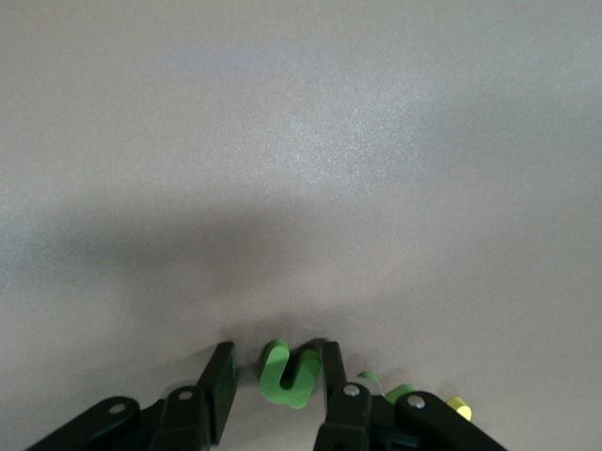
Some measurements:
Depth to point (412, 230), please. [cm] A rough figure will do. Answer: Roughly 16 cm.
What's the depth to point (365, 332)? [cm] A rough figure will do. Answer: Estimated at 16 cm.
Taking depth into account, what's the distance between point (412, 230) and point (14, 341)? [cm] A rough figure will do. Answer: Roughly 17 cm in a straight line.
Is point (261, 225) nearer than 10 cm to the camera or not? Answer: nope
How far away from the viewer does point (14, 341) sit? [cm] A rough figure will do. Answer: I'd estimate 14 cm.
